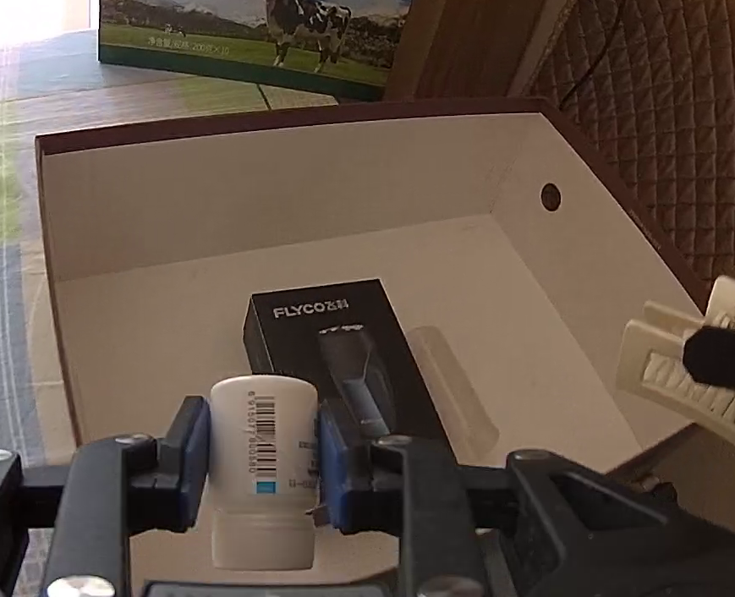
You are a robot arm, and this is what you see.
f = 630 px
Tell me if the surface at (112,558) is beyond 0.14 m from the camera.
No.
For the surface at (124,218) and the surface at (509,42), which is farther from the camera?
surface at (509,42)
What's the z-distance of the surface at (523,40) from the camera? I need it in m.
0.919
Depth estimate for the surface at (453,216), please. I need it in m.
0.496
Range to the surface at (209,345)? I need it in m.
0.372
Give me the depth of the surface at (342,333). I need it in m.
0.348
